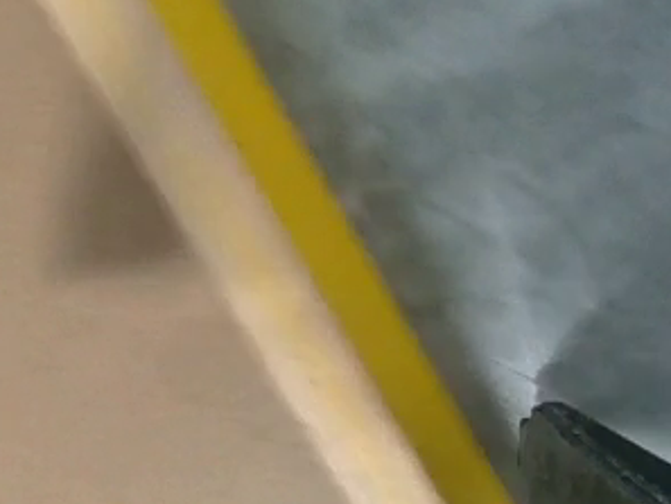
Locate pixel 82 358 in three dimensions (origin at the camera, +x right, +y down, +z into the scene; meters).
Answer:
(-0.048, 0.020, 0.182)

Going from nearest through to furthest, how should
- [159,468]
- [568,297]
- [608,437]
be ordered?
[608,437] < [568,297] < [159,468]

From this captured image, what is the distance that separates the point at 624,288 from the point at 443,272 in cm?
2.7

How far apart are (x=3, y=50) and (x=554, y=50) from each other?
9.1 cm

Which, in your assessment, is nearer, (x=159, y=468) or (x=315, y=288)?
(x=315, y=288)

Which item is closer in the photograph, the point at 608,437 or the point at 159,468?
the point at 608,437

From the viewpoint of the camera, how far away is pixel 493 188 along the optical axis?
148 mm

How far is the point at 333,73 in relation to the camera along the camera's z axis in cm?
15.1

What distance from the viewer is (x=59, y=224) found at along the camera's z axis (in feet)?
0.570

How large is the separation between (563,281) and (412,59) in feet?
0.131

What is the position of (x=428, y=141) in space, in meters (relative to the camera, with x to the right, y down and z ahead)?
(0.014, -0.016, 0.149)

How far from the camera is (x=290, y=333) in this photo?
0.161 m

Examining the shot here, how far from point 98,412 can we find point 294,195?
63 millimetres

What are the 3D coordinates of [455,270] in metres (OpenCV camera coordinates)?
(0.018, 0.003, 0.155)

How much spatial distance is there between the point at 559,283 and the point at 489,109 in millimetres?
28

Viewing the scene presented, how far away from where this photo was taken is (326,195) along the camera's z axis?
0.158 meters

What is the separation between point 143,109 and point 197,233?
0.022m

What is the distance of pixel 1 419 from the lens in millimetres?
194

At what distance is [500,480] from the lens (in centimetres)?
16.5

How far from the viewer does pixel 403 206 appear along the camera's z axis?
154mm

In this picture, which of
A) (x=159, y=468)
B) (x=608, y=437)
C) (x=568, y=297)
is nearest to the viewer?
(x=608, y=437)

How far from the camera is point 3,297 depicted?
18.4cm
